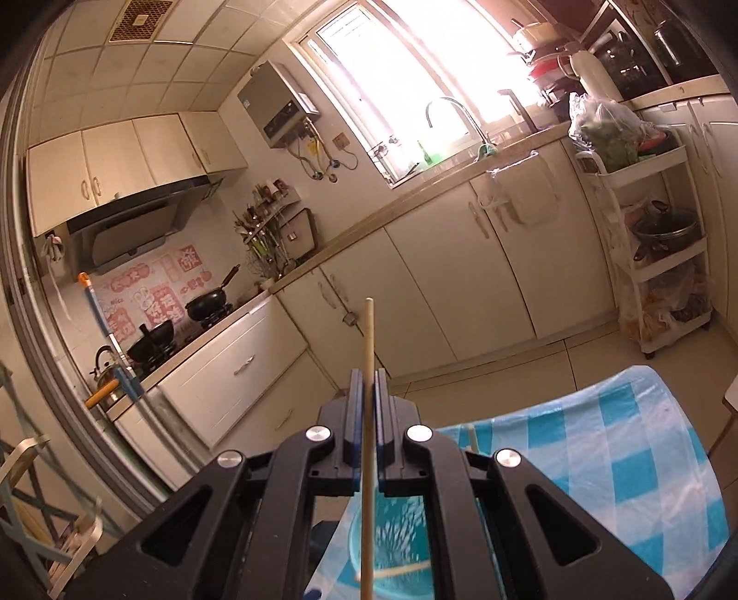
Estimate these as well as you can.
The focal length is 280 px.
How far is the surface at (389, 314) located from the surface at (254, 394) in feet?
The distance is about 2.3 feet.

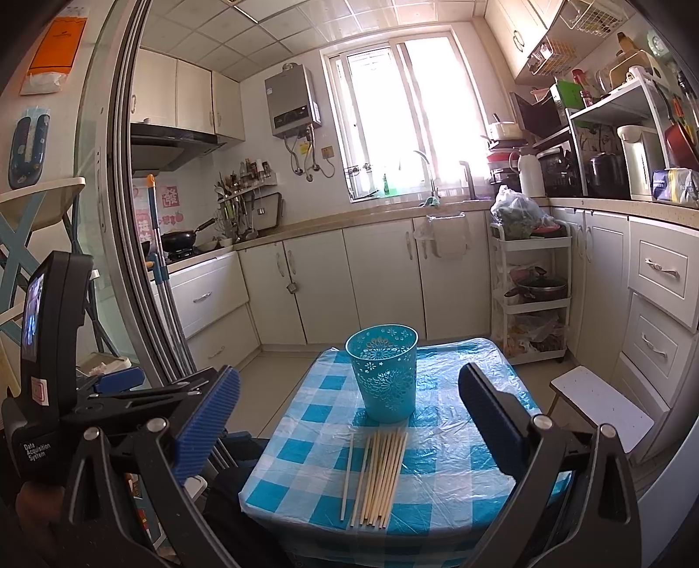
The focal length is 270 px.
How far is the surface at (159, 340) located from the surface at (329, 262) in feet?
The distance is about 3.5 feet.

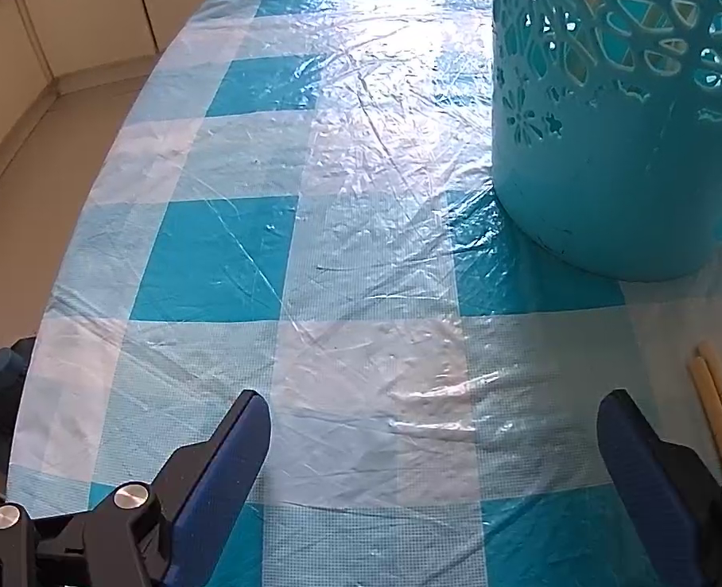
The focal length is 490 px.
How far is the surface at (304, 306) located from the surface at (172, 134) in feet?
The distance is about 0.4 feet.

